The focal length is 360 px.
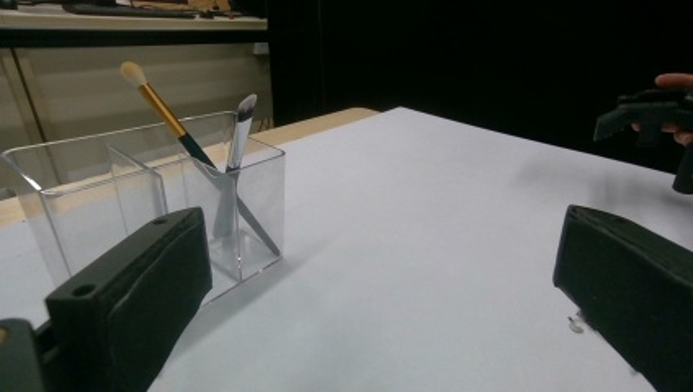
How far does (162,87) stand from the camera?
146.1 centimetres

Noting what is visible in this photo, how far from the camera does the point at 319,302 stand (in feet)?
0.77

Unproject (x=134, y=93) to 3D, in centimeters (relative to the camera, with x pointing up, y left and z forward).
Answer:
(40.1, 83.2, 138.0)

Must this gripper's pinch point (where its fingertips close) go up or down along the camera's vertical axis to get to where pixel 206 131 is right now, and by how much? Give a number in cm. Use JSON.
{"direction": "up", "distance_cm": 5.2}

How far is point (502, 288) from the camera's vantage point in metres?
0.26

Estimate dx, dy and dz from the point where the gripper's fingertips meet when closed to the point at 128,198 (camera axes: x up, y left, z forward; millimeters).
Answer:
(6, 108, 45)

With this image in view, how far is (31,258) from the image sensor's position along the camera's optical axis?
24.5 cm

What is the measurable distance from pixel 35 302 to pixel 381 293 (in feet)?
0.71

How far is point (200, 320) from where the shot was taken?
0.21 meters

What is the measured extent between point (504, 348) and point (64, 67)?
1489mm

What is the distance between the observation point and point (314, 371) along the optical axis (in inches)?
7.49

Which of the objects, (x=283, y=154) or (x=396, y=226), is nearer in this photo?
(x=283, y=154)

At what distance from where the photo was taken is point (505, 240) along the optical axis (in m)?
0.32

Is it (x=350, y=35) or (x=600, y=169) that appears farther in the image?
(x=350, y=35)

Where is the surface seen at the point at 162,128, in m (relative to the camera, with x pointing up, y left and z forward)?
(0.042, 0.114, 0.218)

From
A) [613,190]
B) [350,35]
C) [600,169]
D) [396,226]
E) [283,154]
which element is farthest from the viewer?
[350,35]

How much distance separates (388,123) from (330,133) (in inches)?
4.88

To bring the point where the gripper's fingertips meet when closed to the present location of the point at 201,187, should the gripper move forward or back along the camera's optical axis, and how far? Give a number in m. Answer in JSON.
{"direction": "forward", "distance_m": 0.074}

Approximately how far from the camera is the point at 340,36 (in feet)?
5.08

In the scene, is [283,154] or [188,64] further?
[188,64]

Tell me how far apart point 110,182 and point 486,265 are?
261mm

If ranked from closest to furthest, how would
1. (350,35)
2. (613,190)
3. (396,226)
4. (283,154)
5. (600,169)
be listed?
(283,154), (396,226), (613,190), (600,169), (350,35)

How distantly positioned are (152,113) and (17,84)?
0.44 metres

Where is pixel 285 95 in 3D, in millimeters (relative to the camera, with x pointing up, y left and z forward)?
(424, 260, 1494)

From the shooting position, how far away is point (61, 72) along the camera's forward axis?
3.801ft

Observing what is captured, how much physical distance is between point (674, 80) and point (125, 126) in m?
1.59

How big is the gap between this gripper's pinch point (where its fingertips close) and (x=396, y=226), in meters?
0.22
